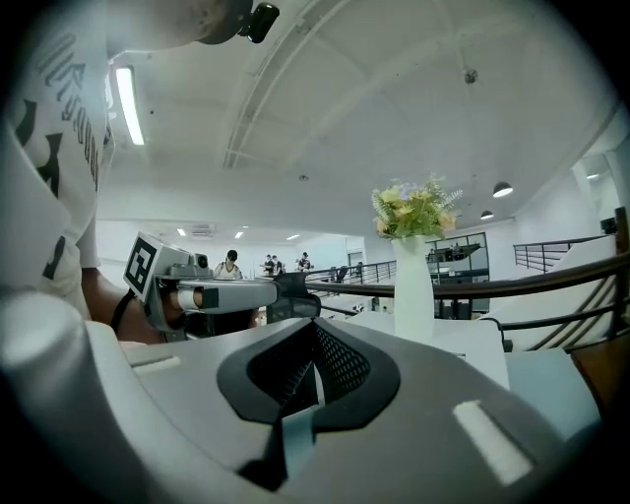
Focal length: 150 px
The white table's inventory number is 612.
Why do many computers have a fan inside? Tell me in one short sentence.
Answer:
The fan moves air through the computer to keep its parts from overheating.
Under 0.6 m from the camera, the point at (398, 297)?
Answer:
yes
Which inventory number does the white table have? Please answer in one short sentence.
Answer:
The white table's inventory number is 612.
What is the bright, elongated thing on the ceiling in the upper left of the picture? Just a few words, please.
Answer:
A ceiling light
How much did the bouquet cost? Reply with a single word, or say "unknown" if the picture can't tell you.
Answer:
Unknown
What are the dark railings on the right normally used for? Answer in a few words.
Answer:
Stopping people from falling
